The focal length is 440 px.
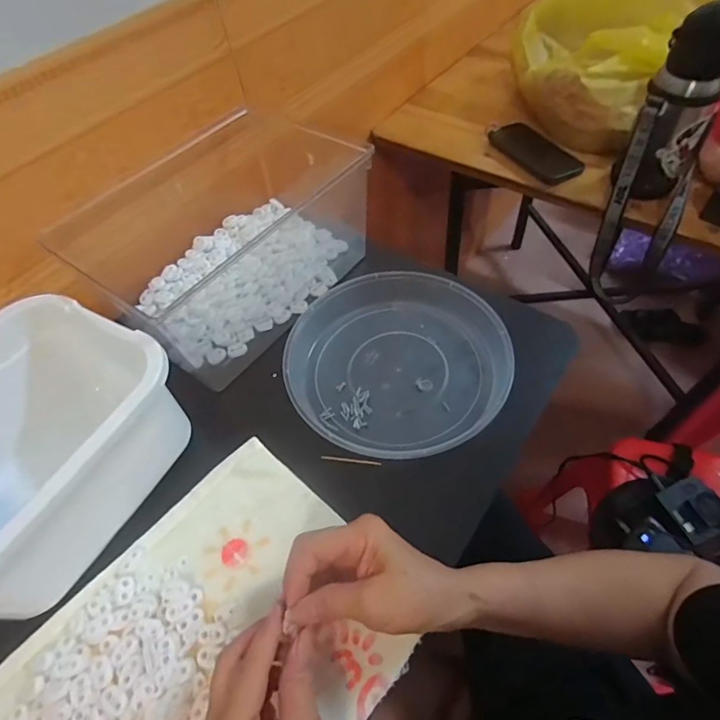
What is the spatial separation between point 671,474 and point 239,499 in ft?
2.134

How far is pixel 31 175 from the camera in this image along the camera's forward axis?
1.494ft

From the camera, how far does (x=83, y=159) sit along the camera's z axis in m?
0.480

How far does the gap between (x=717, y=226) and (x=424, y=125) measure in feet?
1.704

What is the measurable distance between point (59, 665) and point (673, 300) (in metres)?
1.858

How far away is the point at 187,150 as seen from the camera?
54.9 cm

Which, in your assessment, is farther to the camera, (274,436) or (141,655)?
(274,436)

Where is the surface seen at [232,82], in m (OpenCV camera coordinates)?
(-0.157, -0.343, 0.575)

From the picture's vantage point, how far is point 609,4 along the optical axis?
761 millimetres

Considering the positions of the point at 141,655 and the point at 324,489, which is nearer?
the point at 141,655

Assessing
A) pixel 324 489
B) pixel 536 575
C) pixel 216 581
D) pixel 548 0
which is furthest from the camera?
pixel 548 0

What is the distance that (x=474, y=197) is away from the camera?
170.3 cm

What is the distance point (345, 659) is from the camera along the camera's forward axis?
33.4cm

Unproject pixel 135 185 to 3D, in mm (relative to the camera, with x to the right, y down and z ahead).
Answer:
(-254, -197, 527)

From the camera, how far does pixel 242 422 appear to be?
19.75 inches

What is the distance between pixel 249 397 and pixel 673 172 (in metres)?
0.658

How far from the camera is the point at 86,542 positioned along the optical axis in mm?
390

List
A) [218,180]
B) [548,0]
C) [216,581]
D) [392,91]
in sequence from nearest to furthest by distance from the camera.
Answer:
1. [216,581]
2. [218,180]
3. [548,0]
4. [392,91]

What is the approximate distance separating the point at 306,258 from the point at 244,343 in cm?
15.0

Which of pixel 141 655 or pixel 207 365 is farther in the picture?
pixel 207 365

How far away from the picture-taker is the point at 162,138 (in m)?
0.530

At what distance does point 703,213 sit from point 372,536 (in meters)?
0.675

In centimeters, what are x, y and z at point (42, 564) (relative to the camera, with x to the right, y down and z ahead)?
(-25.1, 16.3, 35.7)
